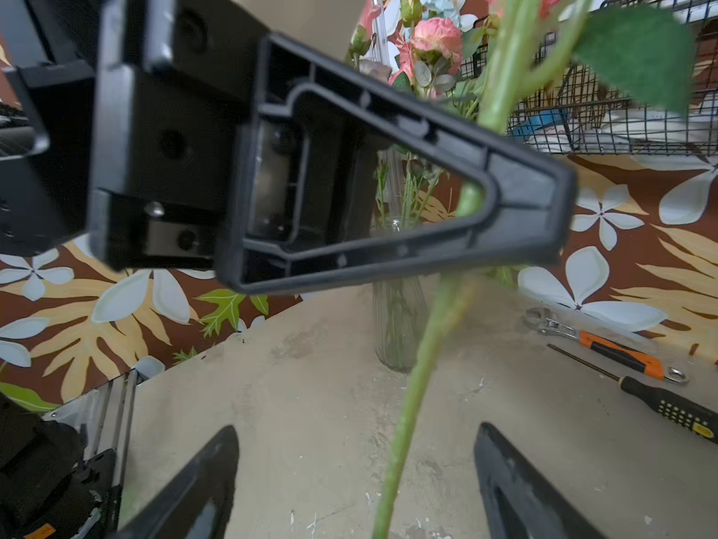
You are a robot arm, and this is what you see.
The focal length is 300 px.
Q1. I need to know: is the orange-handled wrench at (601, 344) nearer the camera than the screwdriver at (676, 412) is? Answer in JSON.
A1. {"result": false}

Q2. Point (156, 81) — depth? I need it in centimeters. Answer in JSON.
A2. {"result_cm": 6.8}

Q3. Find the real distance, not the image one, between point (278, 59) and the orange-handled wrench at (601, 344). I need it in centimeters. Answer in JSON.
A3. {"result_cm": 53.9}

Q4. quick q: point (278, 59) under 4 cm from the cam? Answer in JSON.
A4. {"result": false}

